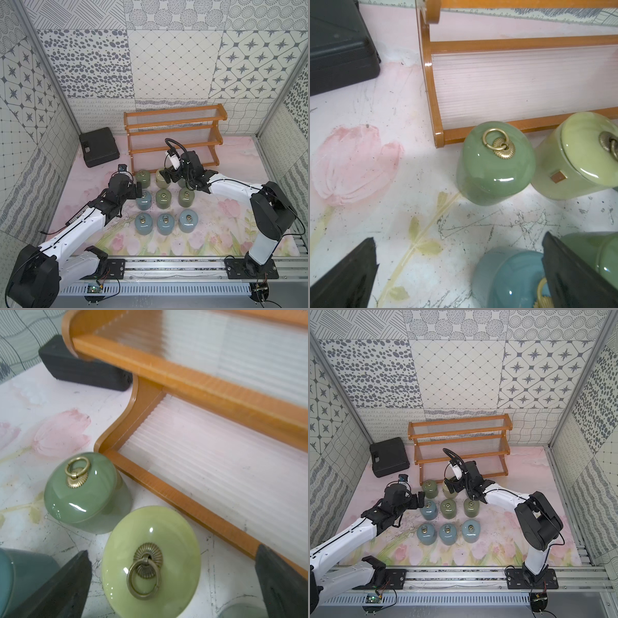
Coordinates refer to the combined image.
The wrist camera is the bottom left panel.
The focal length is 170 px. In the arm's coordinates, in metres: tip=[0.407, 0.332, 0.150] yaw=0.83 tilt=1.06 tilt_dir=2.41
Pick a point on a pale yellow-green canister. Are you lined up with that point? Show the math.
Pale yellow-green canister: pixel (152, 555)
Where the gripper would land if lowered straight down: (174, 565)
Offset right in the picture ~ -0.016 m
Offset up in the picture ~ 0.006 m
Picture right, in the arm's axes = (cos(yaw), sin(yaw)) = (cos(0.83), sin(0.83)) = (0.675, 0.738)
Picture up, in the arm's axes = (-sin(yaw), cos(yaw)) = (-0.738, 0.675)
Move = offset right * picture right + offset up * picture up = -0.016 * (0.675, 0.738) + 0.006 * (-0.738, 0.675) = (-0.015, -0.008) m
Target = tip + move = (0.407, 0.332) + (-0.015, -0.008) = (0.392, 0.324) m
Distance to move = sqrt((-0.015)**2 + (-0.008)**2) = 0.017 m
Lined up (within 0.02 m)? 0.017 < 0.02, so yes
